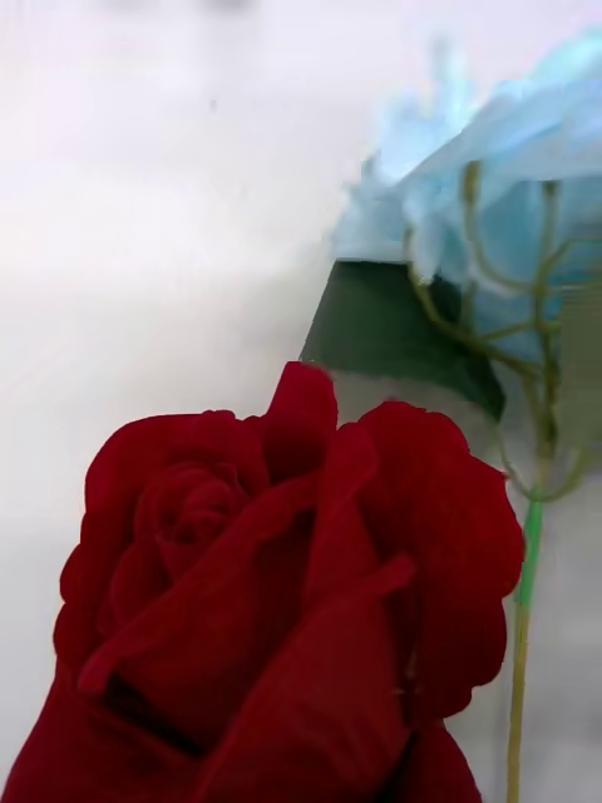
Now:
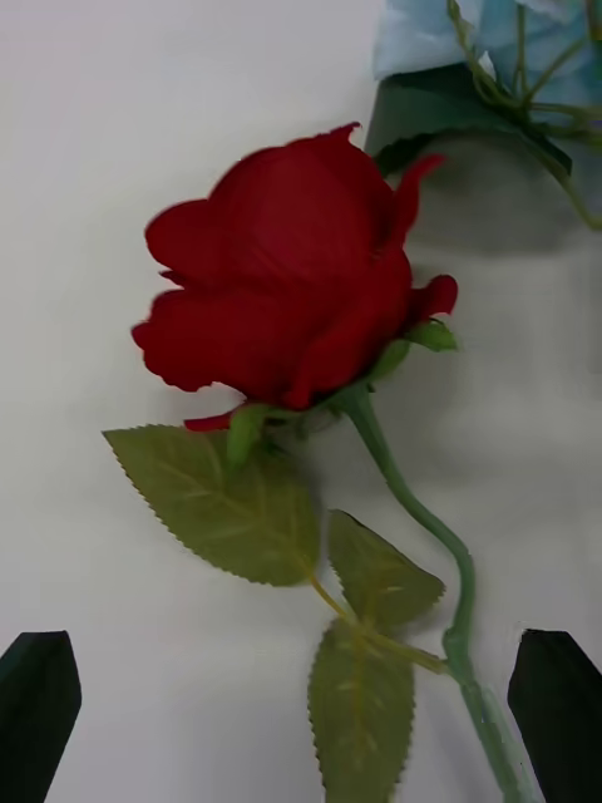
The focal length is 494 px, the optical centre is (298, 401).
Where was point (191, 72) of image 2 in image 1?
[144, 194]
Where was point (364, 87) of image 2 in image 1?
[319, 248]
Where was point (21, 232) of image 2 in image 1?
out of view
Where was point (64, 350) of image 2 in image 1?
out of view
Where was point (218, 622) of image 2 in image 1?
out of view
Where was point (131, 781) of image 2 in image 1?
out of view
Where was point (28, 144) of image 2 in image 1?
out of view
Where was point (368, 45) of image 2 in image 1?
[330, 203]
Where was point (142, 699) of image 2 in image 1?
out of view
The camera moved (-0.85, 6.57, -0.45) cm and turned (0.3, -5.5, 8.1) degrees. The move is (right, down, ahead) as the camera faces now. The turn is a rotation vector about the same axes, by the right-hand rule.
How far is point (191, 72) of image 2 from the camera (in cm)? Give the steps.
Same point in image 1: (144, 194)
Lens distortion: too large to triangulate
Depth ≈ 20.6 cm
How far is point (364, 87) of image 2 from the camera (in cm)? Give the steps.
Same point in image 1: (319, 248)
Lens distortion: small
With the camera's turn undone = (319, 248) rotated by (-0.3, 5.5, -8.1) degrees = (345, 245)
Parallax in y = 245 − 87 = 158 px
Pixels from centre = 245 − 401 = -156 px
Depth = (focal length × move down − pixels from centre × move ahead) / parallax = (494 × 6.57 − (-156) × (-0.45)) / 158 = (3245.58 − 70.2) / 158 = 3175.38 / 158 = 20.1 cm
